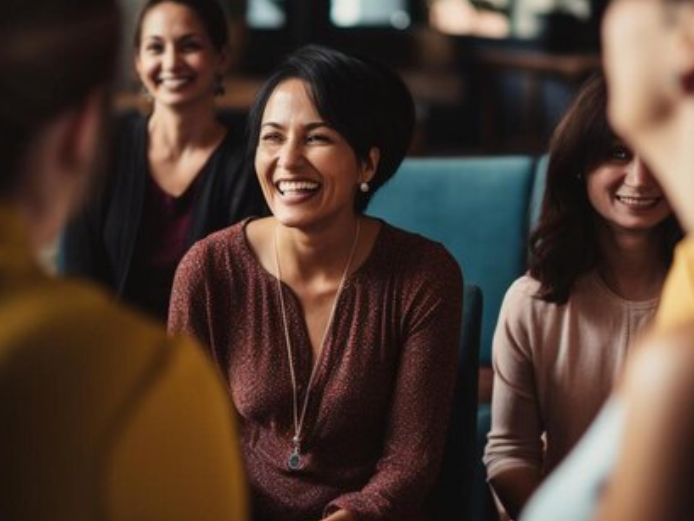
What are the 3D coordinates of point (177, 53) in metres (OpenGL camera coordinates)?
(-0.41, 0.50, -3.20)

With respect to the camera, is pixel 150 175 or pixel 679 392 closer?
pixel 679 392

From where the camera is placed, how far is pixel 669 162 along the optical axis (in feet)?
2.82

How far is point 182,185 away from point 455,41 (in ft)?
19.7

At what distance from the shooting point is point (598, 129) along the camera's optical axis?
206cm

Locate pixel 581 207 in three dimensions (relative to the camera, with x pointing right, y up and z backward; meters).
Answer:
(0.37, 0.08, -2.11)

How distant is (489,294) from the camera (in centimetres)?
292

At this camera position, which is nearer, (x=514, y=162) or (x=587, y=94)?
(x=587, y=94)

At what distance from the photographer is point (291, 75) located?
207 centimetres

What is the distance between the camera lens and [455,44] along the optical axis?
887 centimetres

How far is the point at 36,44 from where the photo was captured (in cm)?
83

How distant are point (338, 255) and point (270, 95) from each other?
0.92 ft

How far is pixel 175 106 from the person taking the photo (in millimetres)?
3170

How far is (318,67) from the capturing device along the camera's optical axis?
2037mm

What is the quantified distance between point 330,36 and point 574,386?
646 centimetres

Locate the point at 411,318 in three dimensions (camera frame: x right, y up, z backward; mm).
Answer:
(95, -85, -1942)

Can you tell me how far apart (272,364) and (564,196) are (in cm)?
54

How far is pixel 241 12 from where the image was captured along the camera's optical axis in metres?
7.68

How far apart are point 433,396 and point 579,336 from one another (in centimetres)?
29

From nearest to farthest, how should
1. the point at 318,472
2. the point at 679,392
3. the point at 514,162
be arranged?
the point at 679,392 < the point at 318,472 < the point at 514,162

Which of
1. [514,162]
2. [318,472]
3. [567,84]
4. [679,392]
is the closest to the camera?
[679,392]

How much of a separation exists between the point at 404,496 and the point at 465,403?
210 mm

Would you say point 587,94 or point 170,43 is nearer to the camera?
point 587,94
